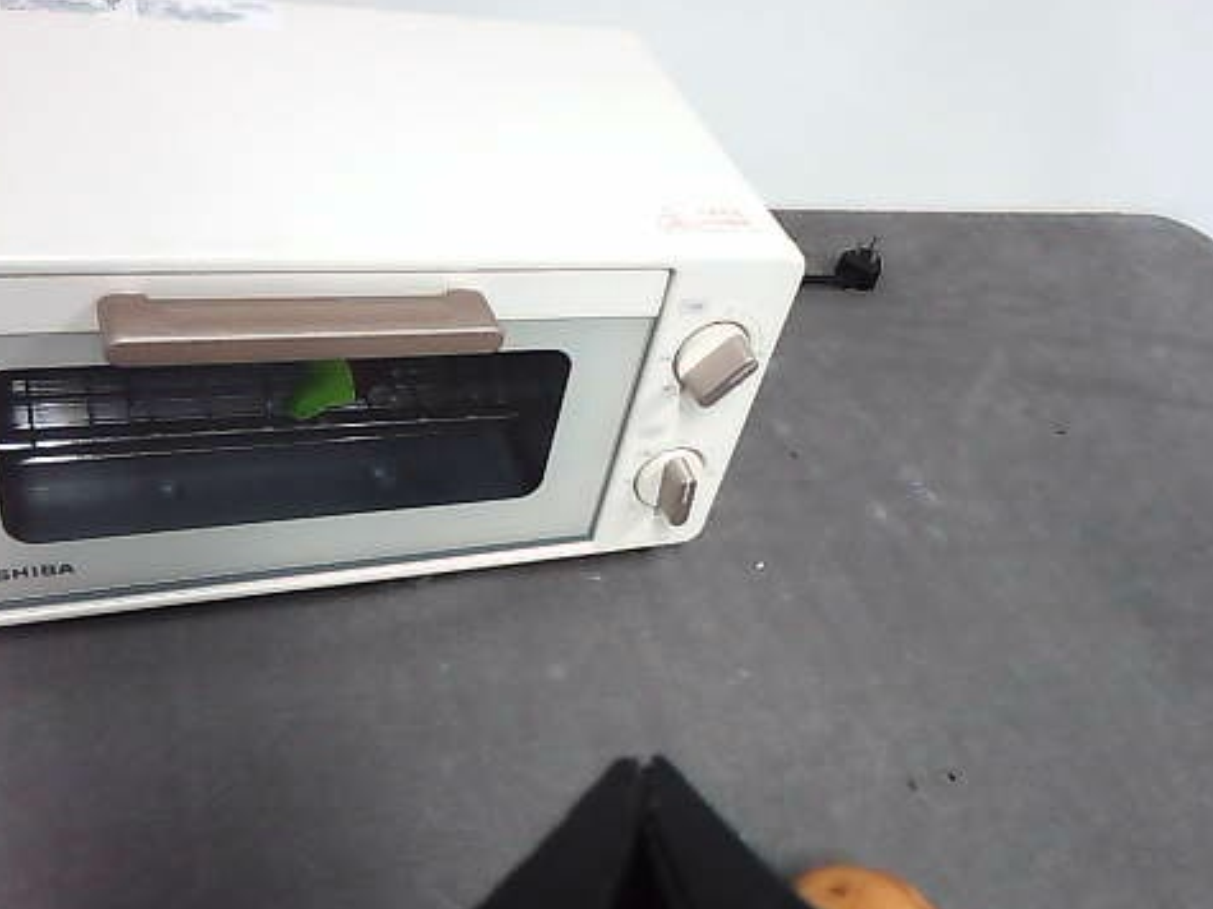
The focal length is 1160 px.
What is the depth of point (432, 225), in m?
0.436
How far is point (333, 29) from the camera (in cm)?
52.4
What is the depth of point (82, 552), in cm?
47.7
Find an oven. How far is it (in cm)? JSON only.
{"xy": [292, 307], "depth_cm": 40.9}
